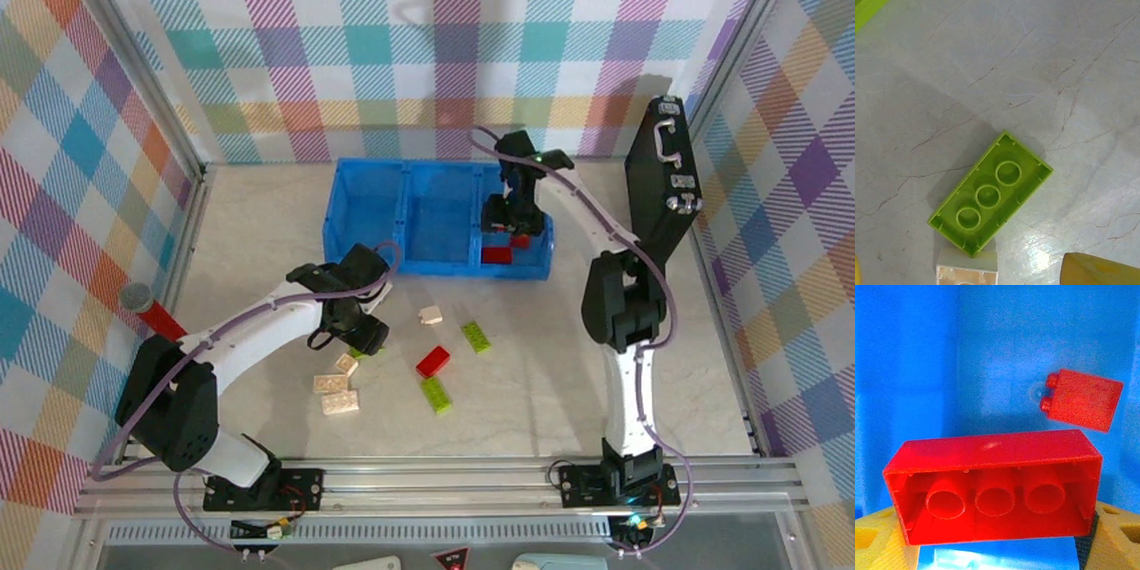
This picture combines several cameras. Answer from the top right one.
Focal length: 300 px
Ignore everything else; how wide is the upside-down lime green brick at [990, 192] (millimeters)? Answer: Maybe 31 millimeters.
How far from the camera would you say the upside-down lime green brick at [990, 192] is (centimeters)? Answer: Roughly 15.5 centimeters from the viewpoint.
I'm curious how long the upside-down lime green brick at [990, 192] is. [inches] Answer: around 2.5 inches
